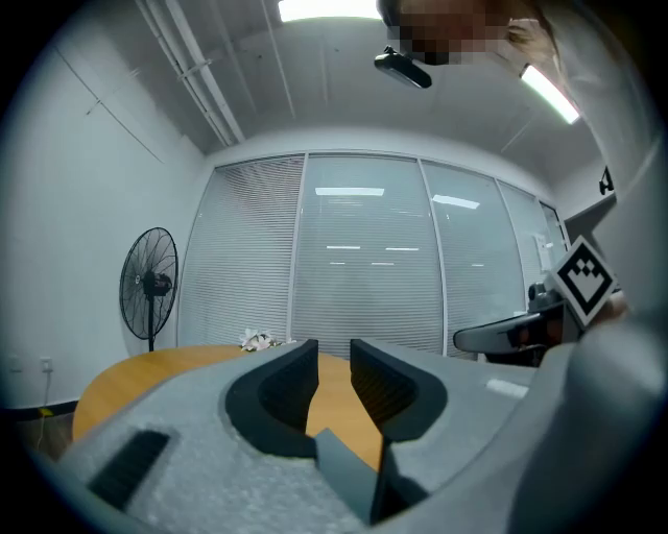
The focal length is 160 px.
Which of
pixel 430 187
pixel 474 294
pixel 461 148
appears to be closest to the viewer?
pixel 474 294

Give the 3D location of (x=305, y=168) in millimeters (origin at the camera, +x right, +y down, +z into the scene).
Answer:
(-264, -859, 1289)

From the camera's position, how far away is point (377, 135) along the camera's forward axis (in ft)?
4.566

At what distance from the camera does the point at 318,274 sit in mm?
1077

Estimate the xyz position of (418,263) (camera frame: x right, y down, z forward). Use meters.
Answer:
(0.615, 0.001, 1.082)

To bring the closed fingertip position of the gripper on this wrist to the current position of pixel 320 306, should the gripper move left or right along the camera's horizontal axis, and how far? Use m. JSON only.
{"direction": "left", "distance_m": 0.098}

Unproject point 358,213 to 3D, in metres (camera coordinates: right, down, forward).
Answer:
(0.186, -0.388, 1.180)

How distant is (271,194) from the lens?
1239 mm

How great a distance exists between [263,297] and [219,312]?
39.4 cm

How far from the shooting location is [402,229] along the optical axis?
3.751 feet

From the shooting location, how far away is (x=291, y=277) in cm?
105.5

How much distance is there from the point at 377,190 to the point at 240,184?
1.263m

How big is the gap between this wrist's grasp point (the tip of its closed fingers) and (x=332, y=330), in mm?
961

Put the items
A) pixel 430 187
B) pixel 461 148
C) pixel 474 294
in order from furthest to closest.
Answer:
pixel 461 148, pixel 430 187, pixel 474 294

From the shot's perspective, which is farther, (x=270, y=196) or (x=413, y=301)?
(x=270, y=196)

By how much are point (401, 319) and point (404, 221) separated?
0.739 metres

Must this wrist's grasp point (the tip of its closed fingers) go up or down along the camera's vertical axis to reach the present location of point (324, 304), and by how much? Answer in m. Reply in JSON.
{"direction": "down", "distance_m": 0.220}

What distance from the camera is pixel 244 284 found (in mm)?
1062

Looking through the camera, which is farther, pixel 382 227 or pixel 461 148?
pixel 461 148

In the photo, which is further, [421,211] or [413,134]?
[413,134]

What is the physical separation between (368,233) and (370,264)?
9.38 inches

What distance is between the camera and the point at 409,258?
1.093m

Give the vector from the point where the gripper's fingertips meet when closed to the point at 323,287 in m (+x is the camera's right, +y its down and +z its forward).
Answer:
(-0.086, 0.110, 0.947)

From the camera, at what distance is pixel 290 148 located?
4.459ft

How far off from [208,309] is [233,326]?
27.4cm

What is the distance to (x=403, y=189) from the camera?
4.041 feet

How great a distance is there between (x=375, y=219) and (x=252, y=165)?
52.38 inches
